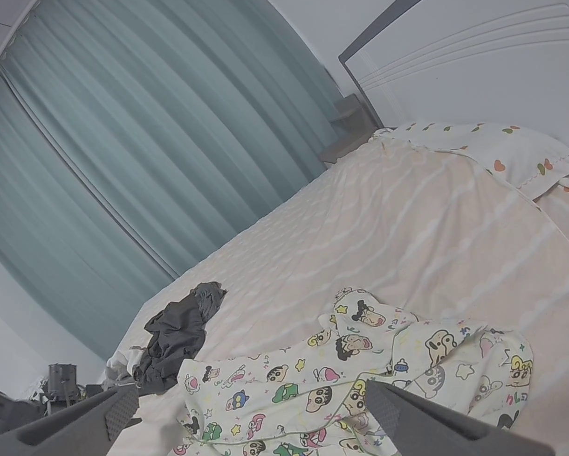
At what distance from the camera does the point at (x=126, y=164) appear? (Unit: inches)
56.1 in.
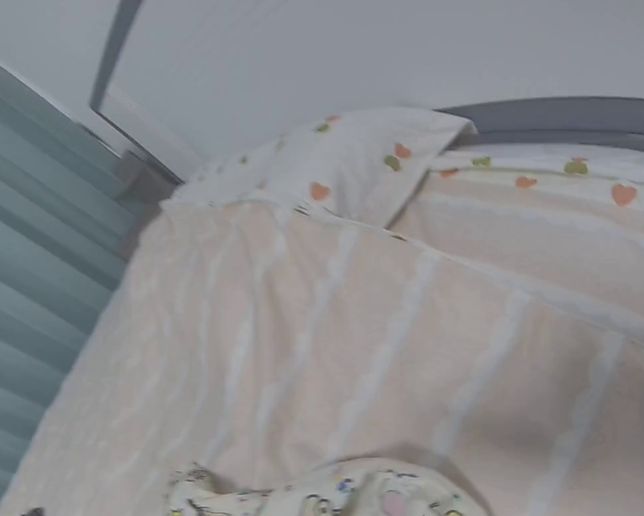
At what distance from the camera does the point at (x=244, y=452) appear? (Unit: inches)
11.4 in.
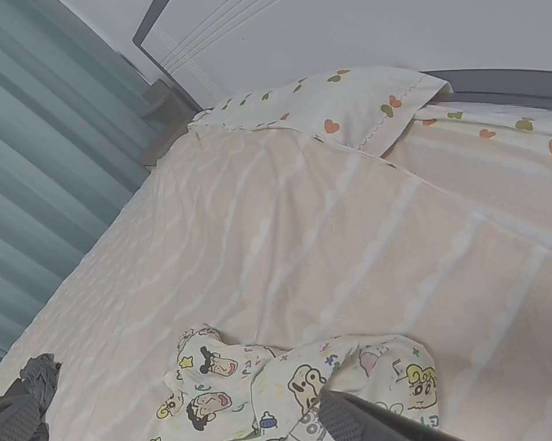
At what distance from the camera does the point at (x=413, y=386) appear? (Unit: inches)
9.5 in.
